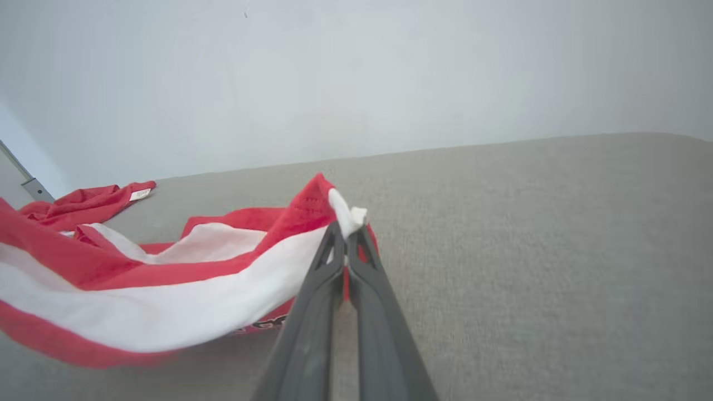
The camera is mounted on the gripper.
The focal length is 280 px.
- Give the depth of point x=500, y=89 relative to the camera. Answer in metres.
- 0.478 m
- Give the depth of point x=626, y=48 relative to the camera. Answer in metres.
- 0.403 m
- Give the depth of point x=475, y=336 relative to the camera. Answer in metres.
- 0.166 m
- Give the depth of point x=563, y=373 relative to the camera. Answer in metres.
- 0.141 m
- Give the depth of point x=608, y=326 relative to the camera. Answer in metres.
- 0.153 m
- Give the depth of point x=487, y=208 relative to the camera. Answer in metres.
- 0.256 m
